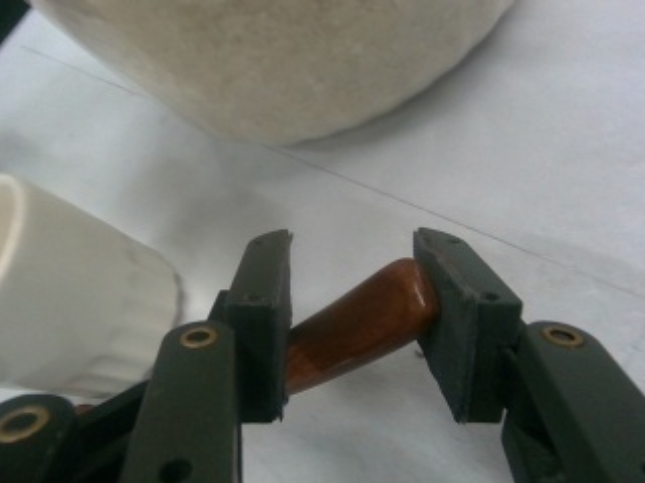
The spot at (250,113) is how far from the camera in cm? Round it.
14
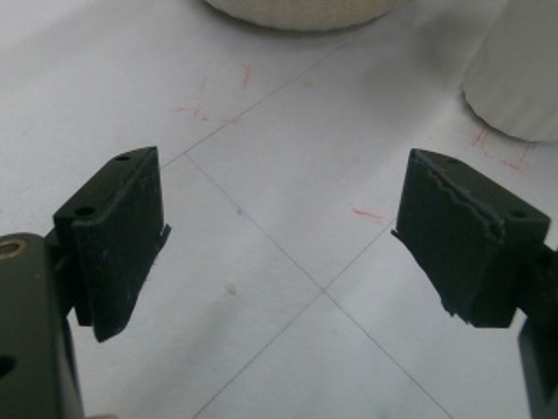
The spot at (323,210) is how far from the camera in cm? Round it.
17
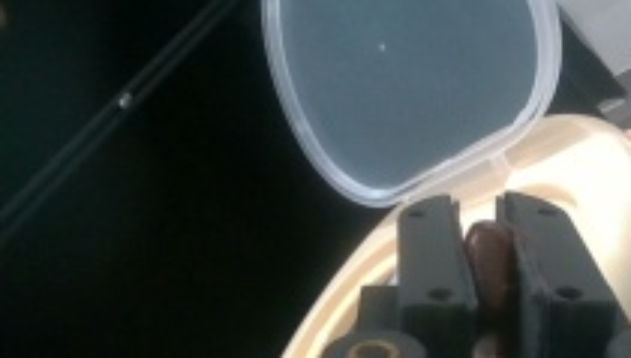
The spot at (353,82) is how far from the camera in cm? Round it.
29
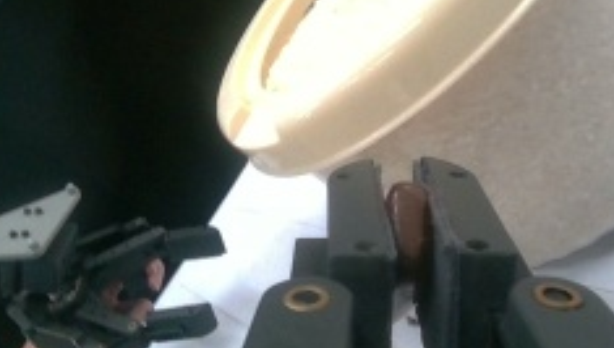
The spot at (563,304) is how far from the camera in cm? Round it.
7
